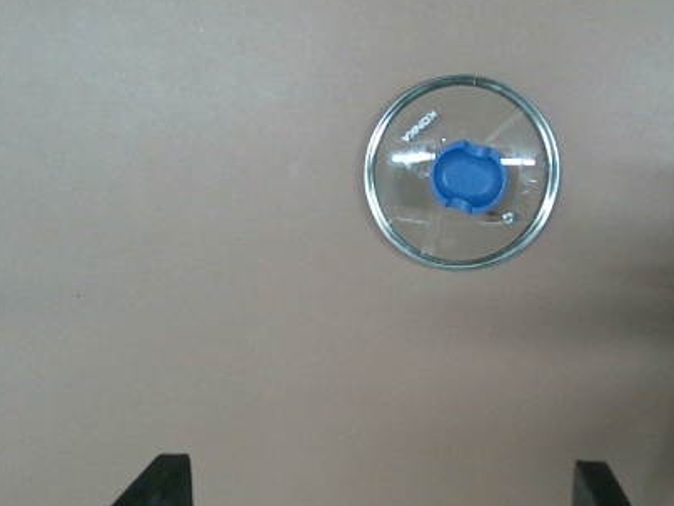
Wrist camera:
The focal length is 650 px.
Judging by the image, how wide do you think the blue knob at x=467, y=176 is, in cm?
6.1
